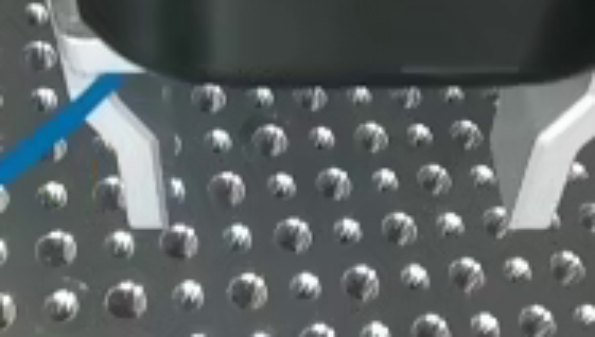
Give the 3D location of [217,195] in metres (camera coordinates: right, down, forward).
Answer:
(-0.019, 0.007, 0.236)

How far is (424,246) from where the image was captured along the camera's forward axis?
24.3 cm

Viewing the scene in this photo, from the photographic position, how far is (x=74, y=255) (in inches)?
8.51

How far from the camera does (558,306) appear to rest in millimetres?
243

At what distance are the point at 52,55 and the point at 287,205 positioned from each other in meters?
0.07

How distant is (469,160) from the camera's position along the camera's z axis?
0.861ft

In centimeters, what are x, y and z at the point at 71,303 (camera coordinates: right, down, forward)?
(-4.9, 3.0, 21.0)

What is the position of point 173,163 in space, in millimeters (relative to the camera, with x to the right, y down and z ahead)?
(-31, -1, 237)

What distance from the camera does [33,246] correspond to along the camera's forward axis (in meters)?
0.21

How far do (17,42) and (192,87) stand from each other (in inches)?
1.81

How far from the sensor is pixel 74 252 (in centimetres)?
21.6

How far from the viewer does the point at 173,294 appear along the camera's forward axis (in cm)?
21.7

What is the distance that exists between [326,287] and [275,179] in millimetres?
32

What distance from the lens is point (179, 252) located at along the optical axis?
22.8 centimetres

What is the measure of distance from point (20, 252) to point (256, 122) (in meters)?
0.07

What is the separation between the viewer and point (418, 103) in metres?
0.27

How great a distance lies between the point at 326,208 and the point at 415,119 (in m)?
0.04
